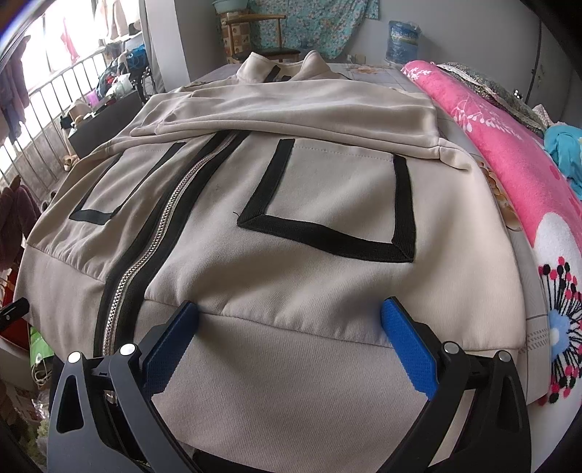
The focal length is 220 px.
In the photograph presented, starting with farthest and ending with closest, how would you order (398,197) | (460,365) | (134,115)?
(134,115) → (398,197) → (460,365)

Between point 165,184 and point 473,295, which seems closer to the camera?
point 473,295

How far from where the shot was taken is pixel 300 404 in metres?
0.088

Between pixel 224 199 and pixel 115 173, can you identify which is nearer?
pixel 224 199

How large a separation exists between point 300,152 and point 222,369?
7.06 inches

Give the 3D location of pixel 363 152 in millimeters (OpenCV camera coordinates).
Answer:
(70, -83, 191)

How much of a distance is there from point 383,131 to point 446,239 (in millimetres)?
134

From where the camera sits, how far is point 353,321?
0.330ft

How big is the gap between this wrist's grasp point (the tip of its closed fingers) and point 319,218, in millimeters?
55

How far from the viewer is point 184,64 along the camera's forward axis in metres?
1.164

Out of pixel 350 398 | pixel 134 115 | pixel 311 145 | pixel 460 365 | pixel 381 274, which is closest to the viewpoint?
pixel 460 365

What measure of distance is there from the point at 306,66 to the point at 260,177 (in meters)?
0.307

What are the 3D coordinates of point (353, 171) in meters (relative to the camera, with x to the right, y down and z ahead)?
(0.054, -0.057, 0.174)

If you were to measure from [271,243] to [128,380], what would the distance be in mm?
102

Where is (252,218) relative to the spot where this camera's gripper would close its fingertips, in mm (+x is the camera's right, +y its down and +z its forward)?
(-24, -51, 13)

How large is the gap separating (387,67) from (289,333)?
0.760 metres

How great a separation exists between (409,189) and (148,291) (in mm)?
202

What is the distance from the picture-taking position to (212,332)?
10.2cm

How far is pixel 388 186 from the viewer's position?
0.535 feet

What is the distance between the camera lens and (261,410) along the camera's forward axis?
0.088 m

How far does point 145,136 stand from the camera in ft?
0.791

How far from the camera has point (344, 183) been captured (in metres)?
0.166

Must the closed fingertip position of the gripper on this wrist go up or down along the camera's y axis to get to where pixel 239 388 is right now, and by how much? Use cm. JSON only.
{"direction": "down", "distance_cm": 3.6}

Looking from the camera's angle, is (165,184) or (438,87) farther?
(438,87)

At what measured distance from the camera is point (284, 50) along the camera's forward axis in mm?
1079

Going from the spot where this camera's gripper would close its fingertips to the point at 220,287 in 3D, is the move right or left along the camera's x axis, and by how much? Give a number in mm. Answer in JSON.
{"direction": "left", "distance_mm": 37}

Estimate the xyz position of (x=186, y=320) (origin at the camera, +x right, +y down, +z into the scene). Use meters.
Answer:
(-0.049, 0.038, 0.095)
